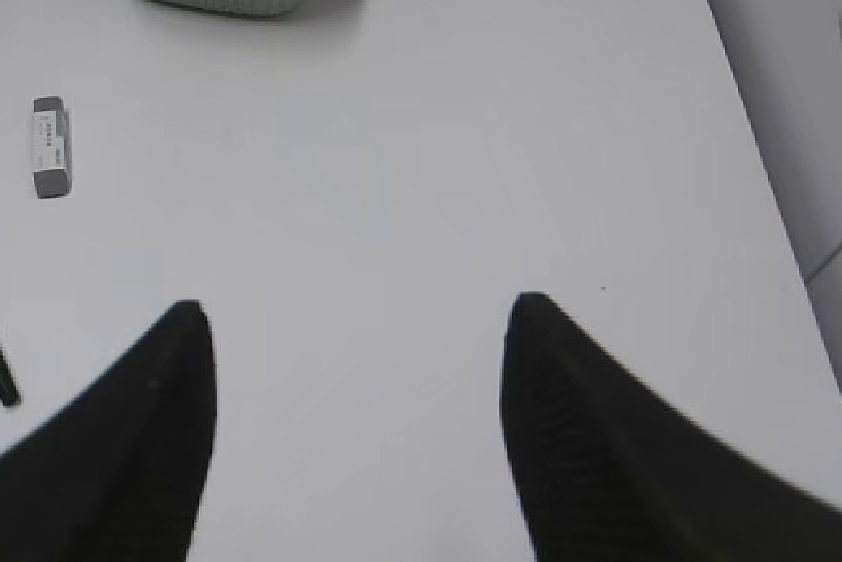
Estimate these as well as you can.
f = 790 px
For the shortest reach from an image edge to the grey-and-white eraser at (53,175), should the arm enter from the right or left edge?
left

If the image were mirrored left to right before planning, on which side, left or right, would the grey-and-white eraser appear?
right

